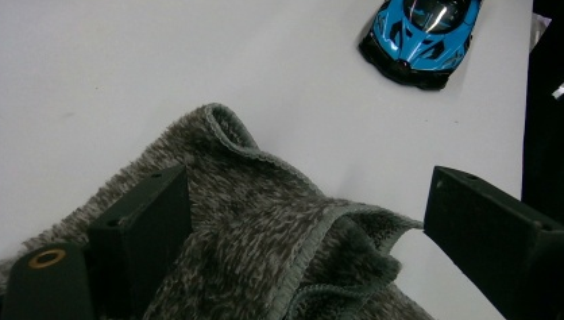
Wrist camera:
Operator: Give me the direct distance from the spot at (x=459, y=15) to the spot at (x=122, y=50). [centimeters] Just the number.
Robot: 23
Operator: How much further from the lens than the spot at (x=471, y=227) is the spot at (x=459, y=15), in centimeters? Just the number.
Robot: 13
Operator: how far away is the spot at (x=265, y=142) from the camera in this shot
[centimeters] Just the number.
Robot: 17
Operator: what depth is the spot at (x=2, y=155) at
[centimeters] Just the number.
Robot: 15
Operator: Determine the distance from the spot at (x=471, y=227) to the spot at (x=265, y=142). [centimeters] Just the number.
Robot: 11
Operator: Tell me the distance from the viewpoint to the spot at (x=122, y=50). [centimeters] Just the number.
Robot: 19
